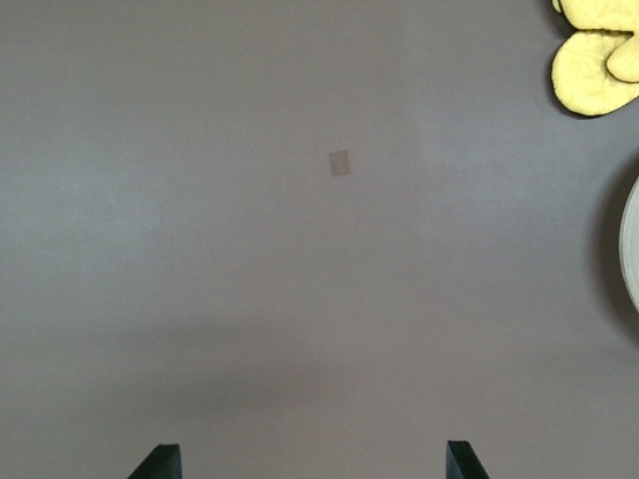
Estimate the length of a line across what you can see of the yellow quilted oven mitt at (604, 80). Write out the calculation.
Physical size ≈ 10.1 cm
Edges: (569, 37), (624, 104)
Apparent size = sqrt((624 - 569)^2 + (104 - 37)^2) = 87 px
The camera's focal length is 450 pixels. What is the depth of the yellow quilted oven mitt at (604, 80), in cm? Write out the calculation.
Distance = focal length * physical size / apparent size = 450 * 10.1 / 87 = 52.2 cm
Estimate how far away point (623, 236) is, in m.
0.508
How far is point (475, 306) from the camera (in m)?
0.564
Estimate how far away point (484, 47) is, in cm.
53.4
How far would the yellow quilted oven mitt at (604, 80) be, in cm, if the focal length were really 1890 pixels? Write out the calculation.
Distance = focal length * physical size / apparent size = 1890 * 10.1 / 87 = 219.4 cm
